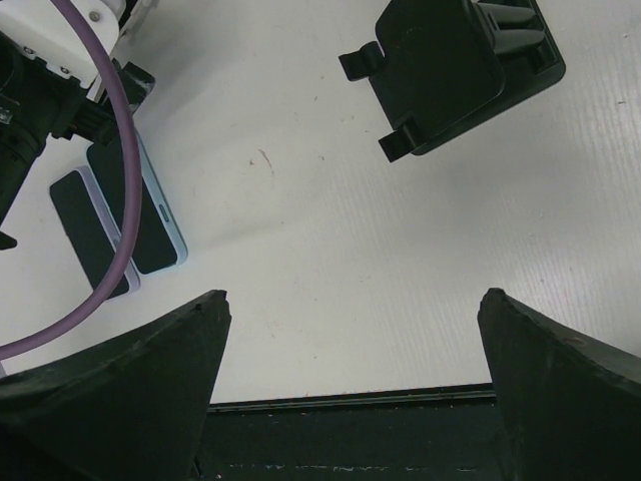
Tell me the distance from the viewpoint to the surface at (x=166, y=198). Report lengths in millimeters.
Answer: Seen from the camera, the surface at (x=166, y=198) lies at a depth of 460 millimeters.
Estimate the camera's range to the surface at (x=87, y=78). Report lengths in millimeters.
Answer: From where the picture was taken, the surface at (x=87, y=78) is about 302 millimeters away.
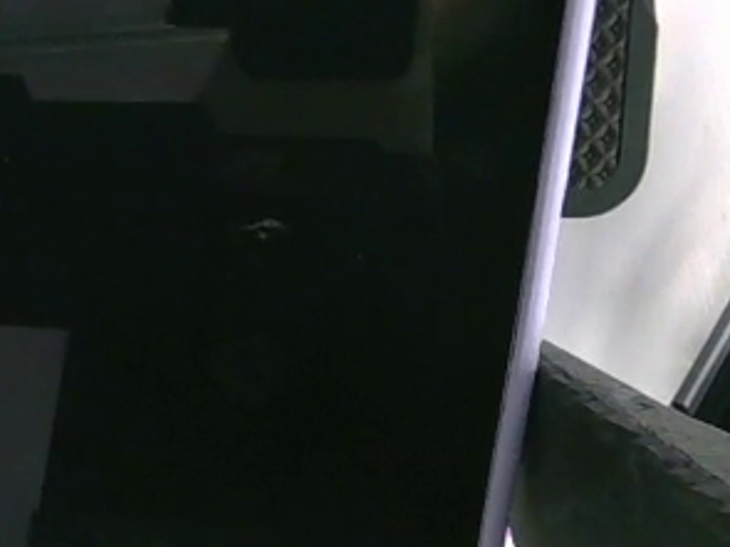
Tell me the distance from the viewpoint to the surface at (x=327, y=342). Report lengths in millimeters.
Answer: Seen from the camera, the surface at (x=327, y=342) lies at a depth of 120 millimeters.
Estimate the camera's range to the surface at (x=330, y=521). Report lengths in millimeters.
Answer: From where the picture was taken, the surface at (x=330, y=521) is about 124 millimeters away.
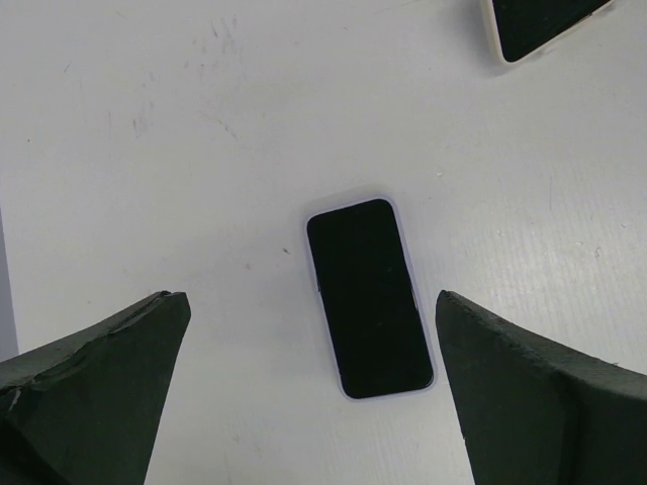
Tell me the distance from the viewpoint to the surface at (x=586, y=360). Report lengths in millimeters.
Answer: Seen from the camera, the surface at (x=586, y=360) lies at a depth of 89 millimeters.
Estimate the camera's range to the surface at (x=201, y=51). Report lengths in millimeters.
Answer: From where the picture was taken, the surface at (x=201, y=51) is about 396 millimeters away.
